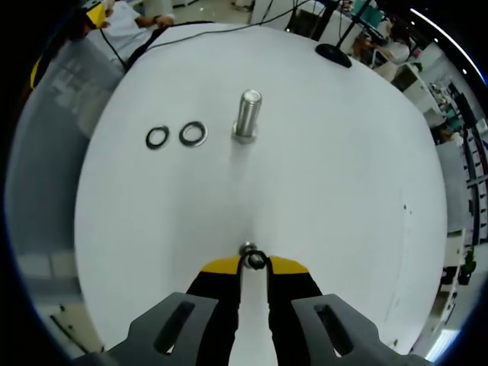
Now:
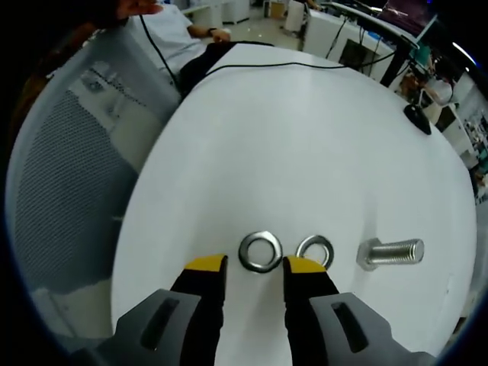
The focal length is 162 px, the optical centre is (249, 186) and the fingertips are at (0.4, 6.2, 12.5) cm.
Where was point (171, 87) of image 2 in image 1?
[121, 71]
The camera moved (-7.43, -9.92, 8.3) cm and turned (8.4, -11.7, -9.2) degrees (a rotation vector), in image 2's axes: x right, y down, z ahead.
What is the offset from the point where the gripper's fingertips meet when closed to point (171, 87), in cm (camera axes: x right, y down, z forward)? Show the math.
In image 1: (121, 71)
Lens distortion: too large to triangulate
Depth ~ 17.8 cm
Right of the camera ~ -11.1 cm
Down from the camera ~ -14.0 cm
Offset = (right, down, depth) - fingertips = (-11.1, -14.0, 17.8) - (0.4, 6.2, 12.5) = (-11.5, -20.2, 5.3) cm
Between the fingers? no
